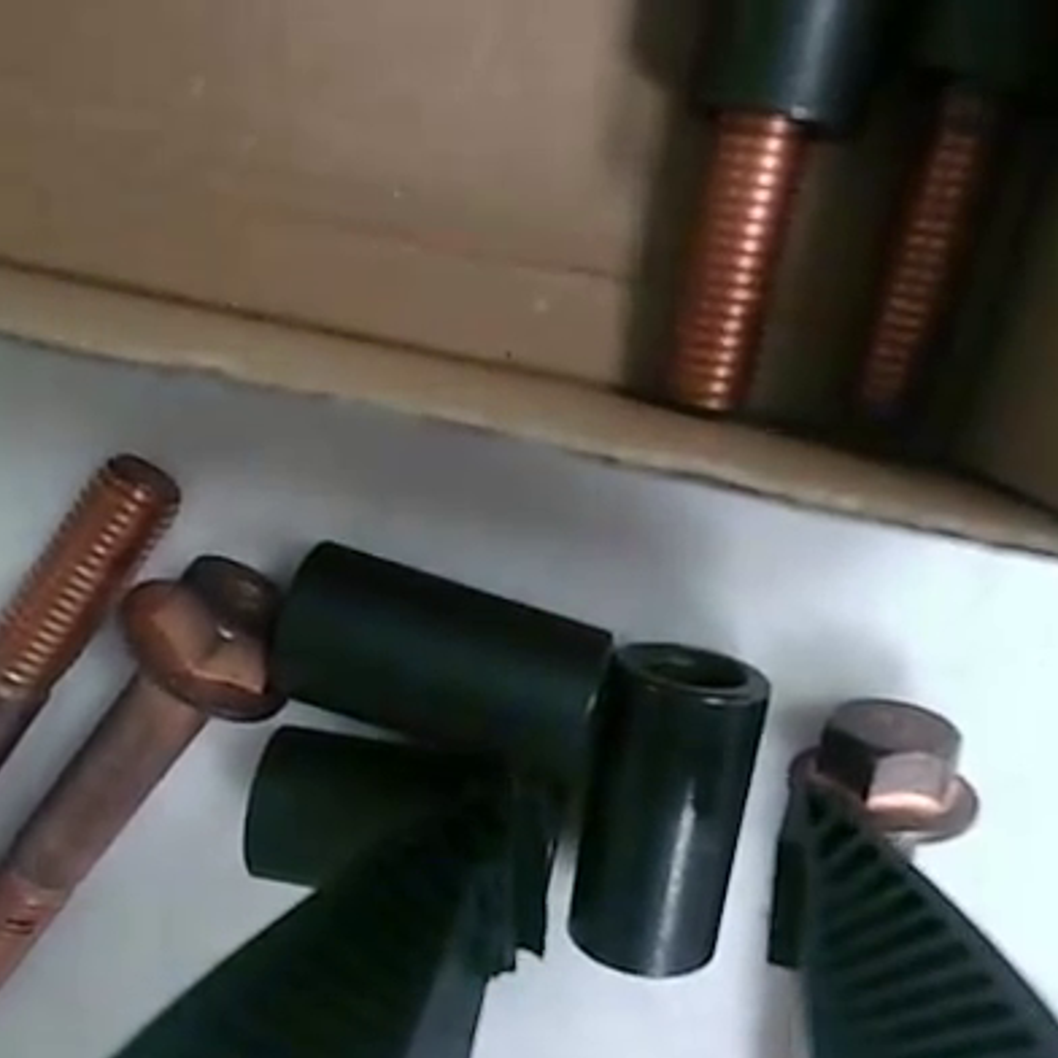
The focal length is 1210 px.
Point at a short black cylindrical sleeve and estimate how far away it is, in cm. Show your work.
Position in the image: (670, 800)
Endpoints: (624, 973), (696, 649)
Size in the image = sqrt((696 - 624)^2 + (973 - 649)^2) = 332 px
Actual size: about 3.6 cm
Distance = focal length * actual size / size in the image = 1210 * 3.6 / 332 = 13.1 cm
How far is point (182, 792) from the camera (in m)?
0.15
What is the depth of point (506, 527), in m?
0.13
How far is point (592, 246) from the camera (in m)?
0.13
